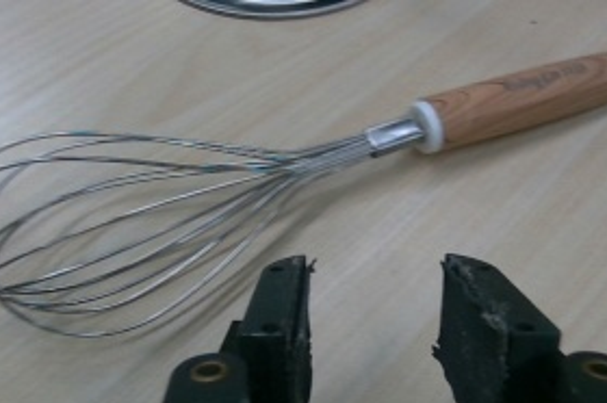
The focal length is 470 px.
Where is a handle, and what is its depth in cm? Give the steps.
Location: (521, 100)
Endpoints: (538, 69), (551, 119)
Apparent size = √((551 − 538)² + (119 − 69)²) = 52 px
Physical size ≈ 2.0 cm
Depth = focal length × physical size ÷ apparent size = 470 × 2.0 ÷ 52 = 18.1 cm
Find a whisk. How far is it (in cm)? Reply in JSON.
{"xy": [96, 256], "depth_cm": 15.7}
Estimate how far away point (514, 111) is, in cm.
17.5
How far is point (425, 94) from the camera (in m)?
0.199
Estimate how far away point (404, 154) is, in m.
0.183
